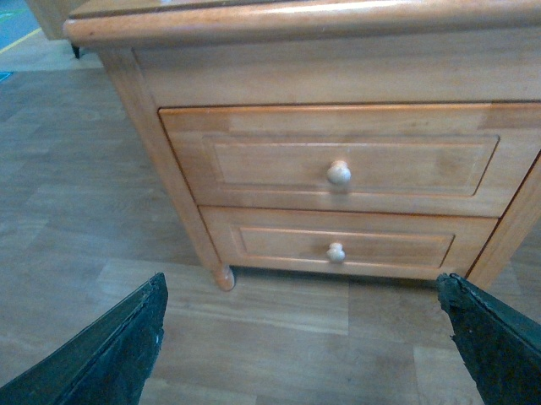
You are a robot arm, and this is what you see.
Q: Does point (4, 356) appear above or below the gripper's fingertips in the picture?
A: Below.
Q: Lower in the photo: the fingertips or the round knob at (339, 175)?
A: The fingertips.
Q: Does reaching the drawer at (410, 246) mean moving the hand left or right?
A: right
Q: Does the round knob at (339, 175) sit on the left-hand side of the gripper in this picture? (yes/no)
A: No.
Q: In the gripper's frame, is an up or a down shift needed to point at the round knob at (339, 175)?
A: Down.
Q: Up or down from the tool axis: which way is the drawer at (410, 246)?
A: Down.
